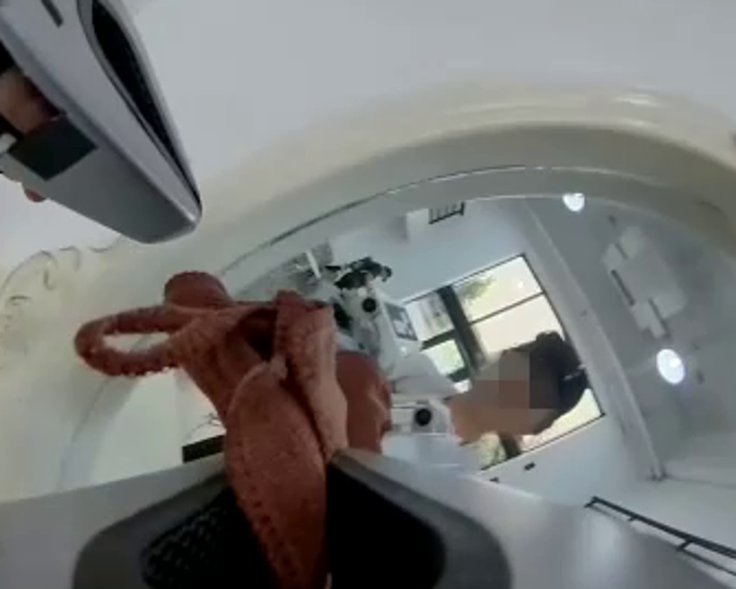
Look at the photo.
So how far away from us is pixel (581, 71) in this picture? Around 16.7 centimeters.
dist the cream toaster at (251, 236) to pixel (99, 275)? I'd need a view that shows the cream toaster, and this one doesn't.
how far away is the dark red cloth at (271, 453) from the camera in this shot Around 8.0 centimeters.
